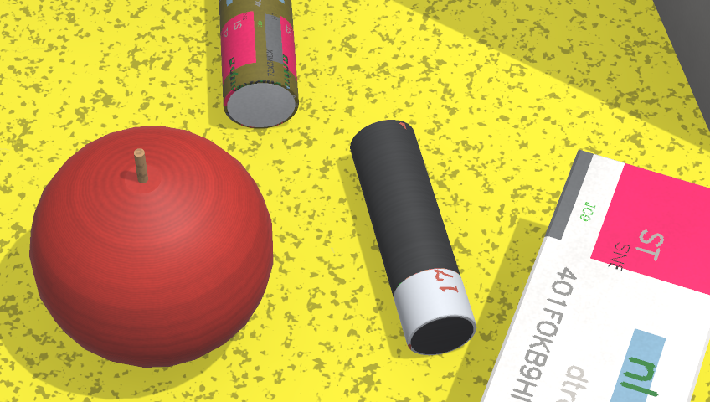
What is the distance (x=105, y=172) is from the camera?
1.411 ft

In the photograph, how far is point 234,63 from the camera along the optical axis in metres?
0.499

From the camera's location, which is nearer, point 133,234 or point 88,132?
point 133,234

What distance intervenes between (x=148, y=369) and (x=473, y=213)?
0.324 ft

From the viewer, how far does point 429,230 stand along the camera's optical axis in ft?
1.529

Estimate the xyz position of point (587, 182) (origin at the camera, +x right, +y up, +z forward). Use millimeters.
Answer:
(58, 5, 450)

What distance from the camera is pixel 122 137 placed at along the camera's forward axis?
440 mm

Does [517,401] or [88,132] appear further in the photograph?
[88,132]

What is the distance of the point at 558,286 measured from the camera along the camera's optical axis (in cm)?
43.1

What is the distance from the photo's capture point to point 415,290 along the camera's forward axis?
1.496ft

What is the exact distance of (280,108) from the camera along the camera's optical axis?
19.74 inches

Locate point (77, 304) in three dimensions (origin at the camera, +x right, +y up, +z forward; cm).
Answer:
(-6.6, -2.5, 42.7)

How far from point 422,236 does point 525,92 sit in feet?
0.242

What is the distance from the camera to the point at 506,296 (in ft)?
1.560

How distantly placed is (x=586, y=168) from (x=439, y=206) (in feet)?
0.177

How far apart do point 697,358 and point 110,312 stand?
13.8cm

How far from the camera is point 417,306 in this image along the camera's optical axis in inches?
17.85

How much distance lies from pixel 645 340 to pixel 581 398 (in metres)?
0.023

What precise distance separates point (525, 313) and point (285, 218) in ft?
0.293

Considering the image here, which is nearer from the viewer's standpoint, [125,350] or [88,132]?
[125,350]

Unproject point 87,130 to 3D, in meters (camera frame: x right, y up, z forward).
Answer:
(-0.075, 0.020, 0.508)
